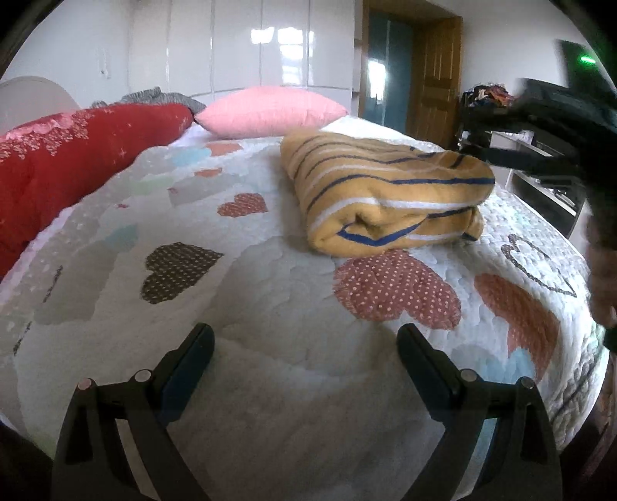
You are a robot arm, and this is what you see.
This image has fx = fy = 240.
Please tell me the depth of the pink pillow @ x=270, y=112 as seen from the camera. Answer in inches.
Roughly 19.9in.
Please tell me the depth of the heart-patterned quilt @ x=251, y=308 as seen from the camera. Answer in inches.
Roughly 5.1in.
Please tell me the depth of the wooden door @ x=436, y=77 as seen from the camera. Answer in inches.
Roughly 69.7in.
